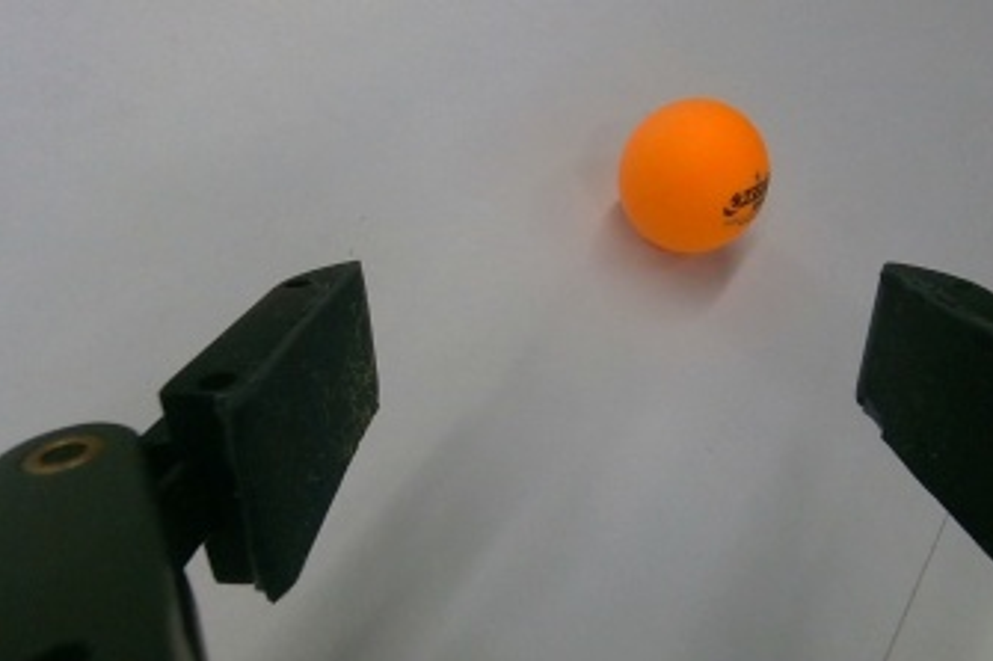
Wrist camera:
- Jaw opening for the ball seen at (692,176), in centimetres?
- About 3.8 cm.
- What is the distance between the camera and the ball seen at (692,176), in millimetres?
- About 156 mm.
